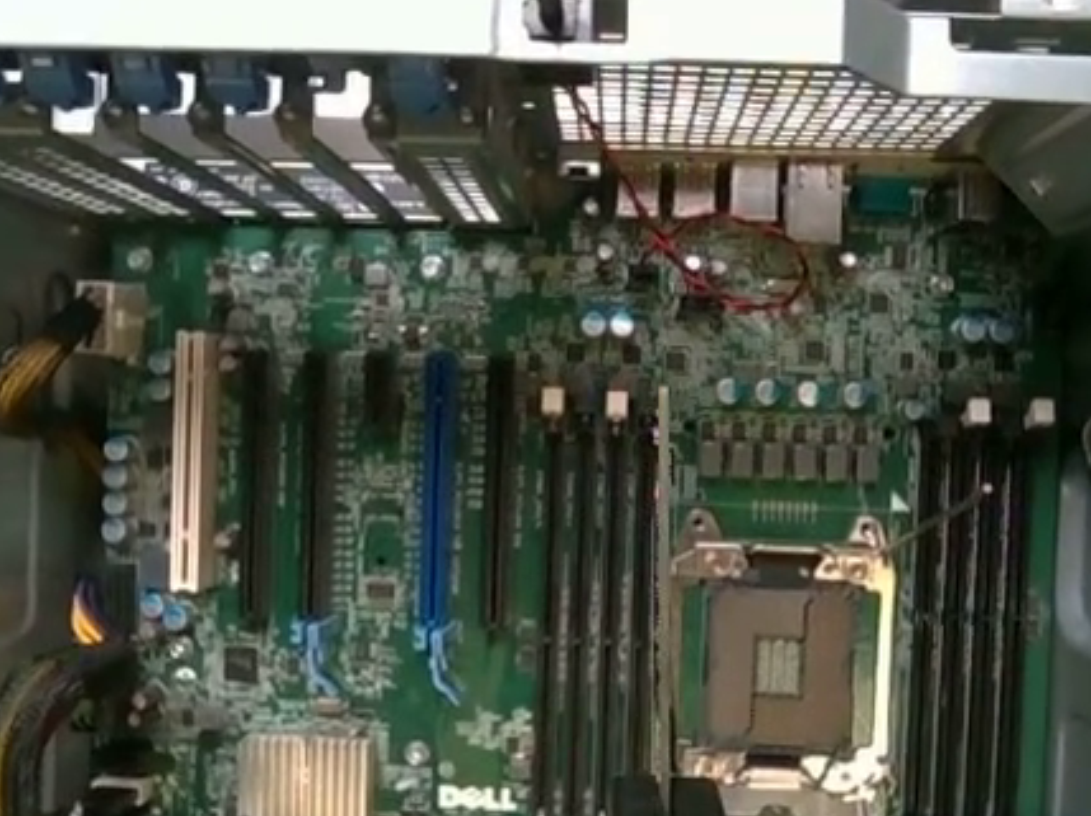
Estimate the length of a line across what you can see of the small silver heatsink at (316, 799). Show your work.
Physical size ≈ 4.5 cm
Opposite edges: (237, 799), (372, 799)
Apparent size = 372 - 237 = 135 px
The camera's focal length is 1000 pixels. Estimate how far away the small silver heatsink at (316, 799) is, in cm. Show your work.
Distance from the camera = focal length * physical size / apparent size = 1000 * 4.5 / 135 = 33.3 cm
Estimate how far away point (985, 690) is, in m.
0.334
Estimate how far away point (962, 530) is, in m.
0.334
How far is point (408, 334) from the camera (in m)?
0.338
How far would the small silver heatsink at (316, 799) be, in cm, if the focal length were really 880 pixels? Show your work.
Distance from the camera = focal length * physical size / apparent size = 880 * 4.5 / 135 = 29.3 cm
